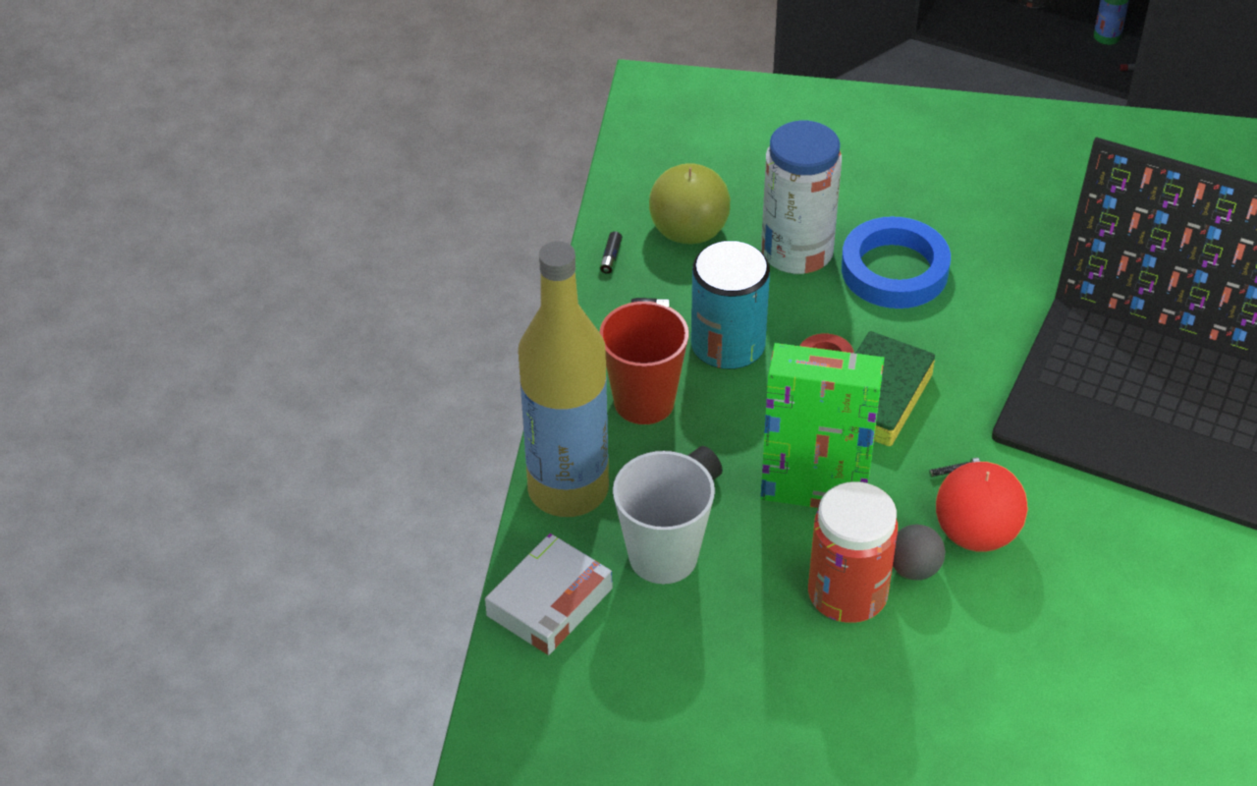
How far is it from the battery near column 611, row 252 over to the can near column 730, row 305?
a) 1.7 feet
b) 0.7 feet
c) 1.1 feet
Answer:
b
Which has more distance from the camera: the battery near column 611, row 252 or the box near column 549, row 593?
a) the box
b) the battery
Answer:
b
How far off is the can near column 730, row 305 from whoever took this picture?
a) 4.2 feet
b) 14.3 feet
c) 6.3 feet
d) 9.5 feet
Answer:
c
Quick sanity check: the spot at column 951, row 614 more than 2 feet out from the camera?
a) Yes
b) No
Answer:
a
